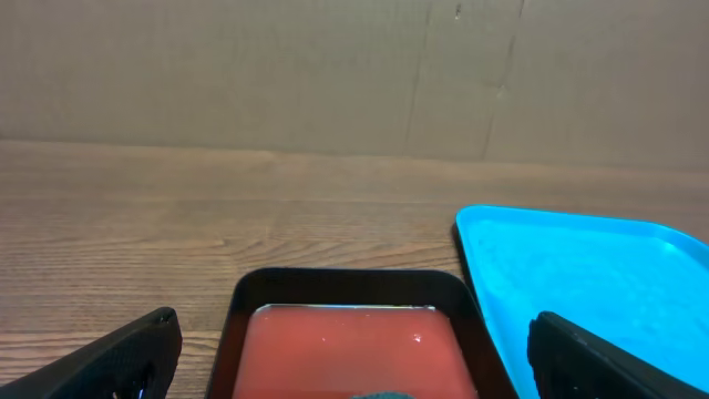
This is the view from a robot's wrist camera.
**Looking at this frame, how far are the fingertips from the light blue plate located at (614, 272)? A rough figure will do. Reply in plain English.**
Straight-line range from the fingertips to the light blue plate located at (614, 272): 415 millimetres.

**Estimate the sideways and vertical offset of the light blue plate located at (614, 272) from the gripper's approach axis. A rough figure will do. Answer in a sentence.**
To line the gripper up with the light blue plate located at (614, 272) in its own frame, it should move 285 millimetres right and 172 millimetres down.

